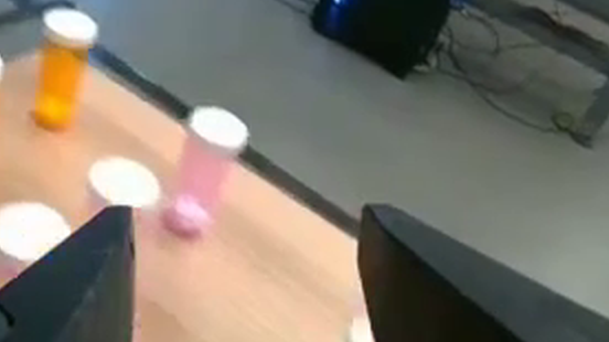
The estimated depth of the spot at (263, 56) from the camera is 2.60 m.
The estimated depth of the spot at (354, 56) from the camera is 2.85 m.
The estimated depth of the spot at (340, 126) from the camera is 2.41 m.
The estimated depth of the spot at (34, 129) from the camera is 0.36 m.
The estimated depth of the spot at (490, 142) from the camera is 2.69 m.
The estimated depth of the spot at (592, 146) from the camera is 2.96 m.
